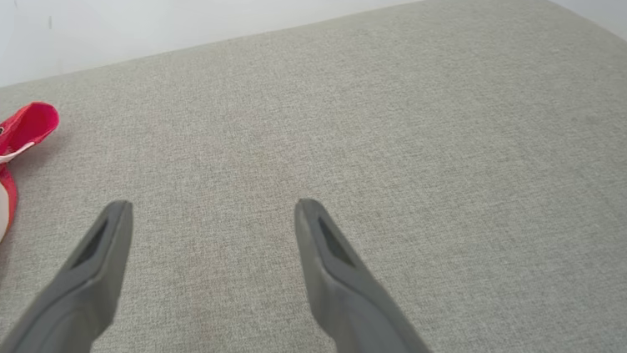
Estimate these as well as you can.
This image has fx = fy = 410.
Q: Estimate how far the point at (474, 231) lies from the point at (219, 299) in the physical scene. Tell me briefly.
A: Roughly 5.2 in in a straight line.
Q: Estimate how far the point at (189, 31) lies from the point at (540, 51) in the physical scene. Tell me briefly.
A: Roughly 15.8 in in a straight line.
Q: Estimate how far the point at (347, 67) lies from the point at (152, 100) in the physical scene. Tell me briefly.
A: Roughly 6.2 in in a straight line.
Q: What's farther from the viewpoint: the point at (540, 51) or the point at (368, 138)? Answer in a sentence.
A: The point at (540, 51) sits farther back.
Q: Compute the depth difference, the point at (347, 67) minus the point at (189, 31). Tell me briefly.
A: Estimated -7.9 in.
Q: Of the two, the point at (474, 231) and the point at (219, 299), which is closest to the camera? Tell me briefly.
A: Going with the point at (219, 299).
